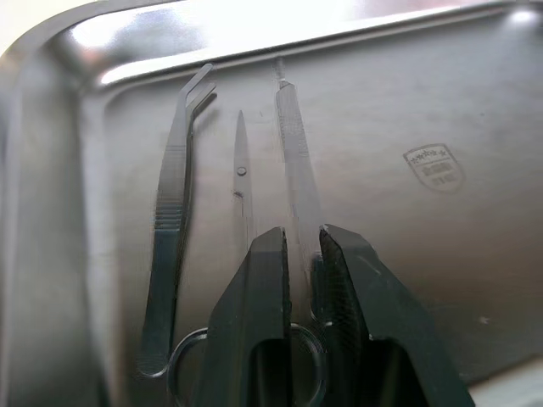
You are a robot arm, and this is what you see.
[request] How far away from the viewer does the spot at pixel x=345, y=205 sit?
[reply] 120 mm.
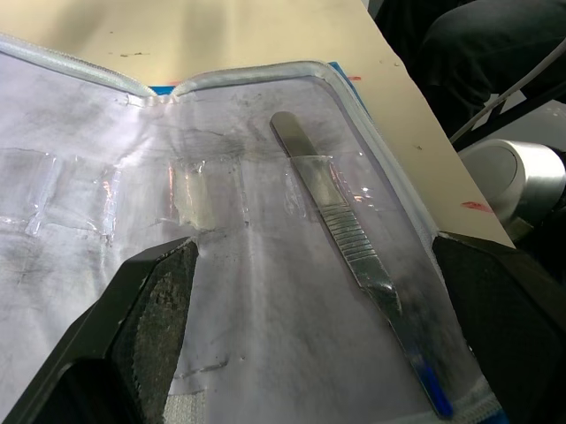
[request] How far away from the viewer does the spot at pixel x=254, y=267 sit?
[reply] 100 mm.
